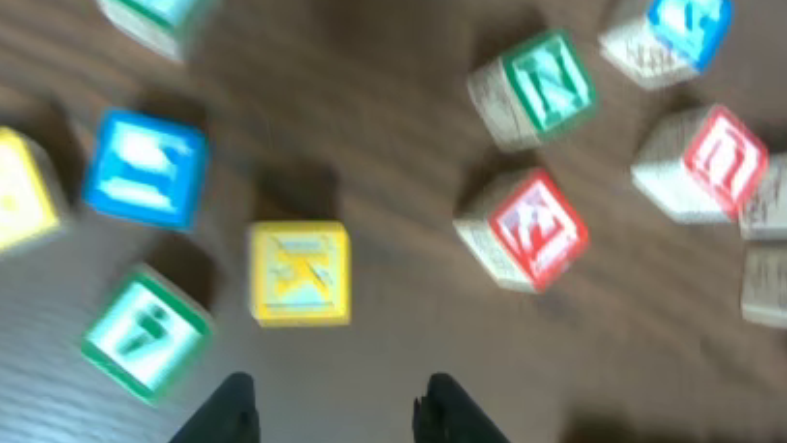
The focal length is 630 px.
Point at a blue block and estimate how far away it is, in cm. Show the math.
Pixel: (145, 171)
Edges: (96, 157), (202, 184)
Apparent size = sqrt((202 - 96)**2 + (184 - 157)**2) = 109 px
Real size ~ 3.3 cm
Depth = focal length * real size / apparent size = 630 * 3.3 / 109 = 19.1 cm
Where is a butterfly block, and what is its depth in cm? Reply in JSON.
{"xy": [670, 20], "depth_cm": 23.5}
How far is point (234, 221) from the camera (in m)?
0.23
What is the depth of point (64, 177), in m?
0.22
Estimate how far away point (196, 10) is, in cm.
20.7
